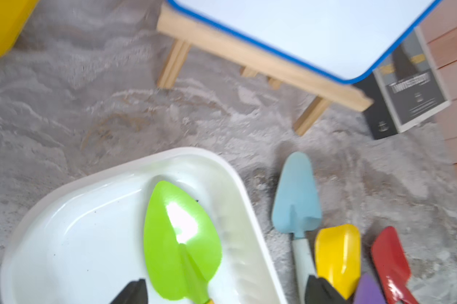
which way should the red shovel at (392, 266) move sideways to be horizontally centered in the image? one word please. left
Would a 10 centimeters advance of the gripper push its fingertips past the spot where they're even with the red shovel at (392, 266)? nope
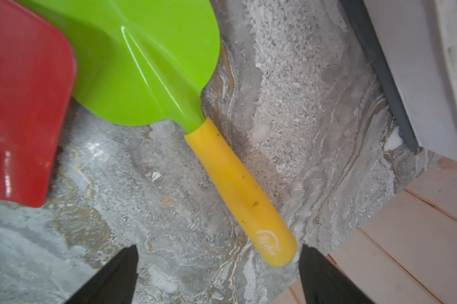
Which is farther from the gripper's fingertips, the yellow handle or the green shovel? the green shovel
